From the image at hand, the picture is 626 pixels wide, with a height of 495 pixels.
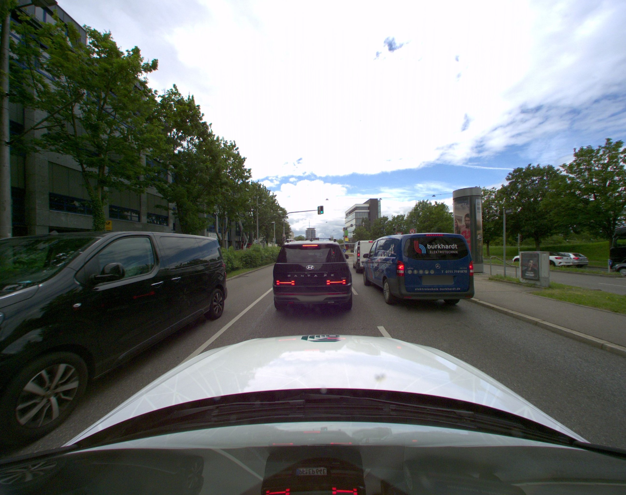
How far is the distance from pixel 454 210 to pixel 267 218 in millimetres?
35436

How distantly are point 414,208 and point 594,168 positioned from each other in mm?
39277

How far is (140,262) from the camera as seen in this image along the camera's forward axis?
3.24 metres

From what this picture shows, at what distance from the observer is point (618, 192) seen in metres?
20.0

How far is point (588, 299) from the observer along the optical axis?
595 cm

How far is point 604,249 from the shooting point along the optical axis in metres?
28.4

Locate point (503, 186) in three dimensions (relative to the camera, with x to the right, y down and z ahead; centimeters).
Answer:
(2738, -859, 3443)

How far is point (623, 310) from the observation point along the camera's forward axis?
4918 mm

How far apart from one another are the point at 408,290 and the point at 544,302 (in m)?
3.49

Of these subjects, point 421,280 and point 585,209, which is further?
point 585,209

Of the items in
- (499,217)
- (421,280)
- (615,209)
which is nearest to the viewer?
(421,280)

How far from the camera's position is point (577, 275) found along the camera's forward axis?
16531mm

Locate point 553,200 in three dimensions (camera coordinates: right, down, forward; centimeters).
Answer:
(2526, -485, 2504)

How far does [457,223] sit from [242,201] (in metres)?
25.0

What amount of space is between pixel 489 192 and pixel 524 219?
5702mm

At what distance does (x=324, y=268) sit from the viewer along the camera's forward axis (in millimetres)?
4915

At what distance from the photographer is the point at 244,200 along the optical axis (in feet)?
91.8

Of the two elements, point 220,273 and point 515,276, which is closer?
point 220,273

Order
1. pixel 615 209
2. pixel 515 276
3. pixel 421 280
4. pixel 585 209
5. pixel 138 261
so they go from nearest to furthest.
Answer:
pixel 138 261 → pixel 421 280 → pixel 515 276 → pixel 615 209 → pixel 585 209

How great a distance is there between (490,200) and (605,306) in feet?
114

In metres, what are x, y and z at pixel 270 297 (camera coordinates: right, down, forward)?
(-1.42, 1.53, 7.01)

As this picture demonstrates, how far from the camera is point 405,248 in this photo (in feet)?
18.1

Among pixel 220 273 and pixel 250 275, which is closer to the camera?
pixel 220 273
